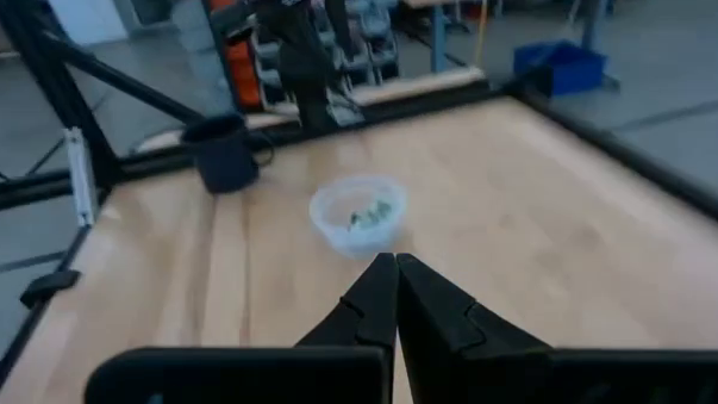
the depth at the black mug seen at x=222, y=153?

Relative to the camera, the black mug seen at x=222, y=153 sits at a depth of 53.3 cm.

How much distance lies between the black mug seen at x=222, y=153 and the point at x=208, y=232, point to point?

Straight-line distance, the black mug seen at x=222, y=153 to the point at x=208, y=232: 11.4 cm.

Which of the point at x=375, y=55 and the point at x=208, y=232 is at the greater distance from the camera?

Measured from the camera, the farther of the point at x=375, y=55 and the point at x=208, y=232 is the point at x=375, y=55.

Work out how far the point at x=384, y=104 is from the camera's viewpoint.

In this image, the depth of the point at x=384, y=104 is roughly 72.2 cm.

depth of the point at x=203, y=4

The point at x=203, y=4 appears at a camera distance of 227.0 cm.

